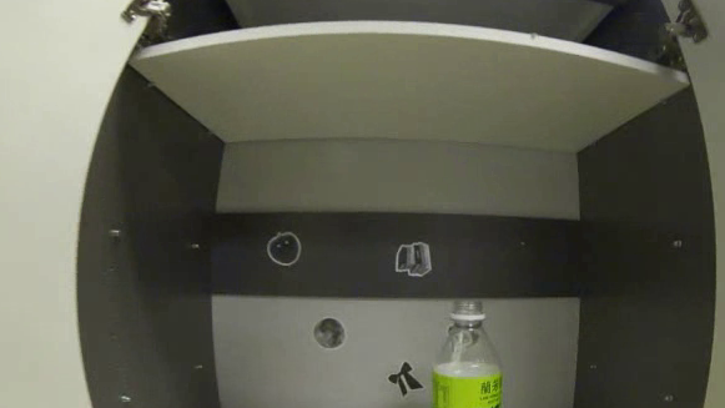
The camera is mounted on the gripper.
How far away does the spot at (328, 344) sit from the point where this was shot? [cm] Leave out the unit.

48.1

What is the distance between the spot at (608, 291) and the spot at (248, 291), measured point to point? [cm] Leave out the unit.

45.5

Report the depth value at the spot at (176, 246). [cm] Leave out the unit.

42.4

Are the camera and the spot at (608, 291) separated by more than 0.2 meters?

yes

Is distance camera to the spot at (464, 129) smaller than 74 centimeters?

yes

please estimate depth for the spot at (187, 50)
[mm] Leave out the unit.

306

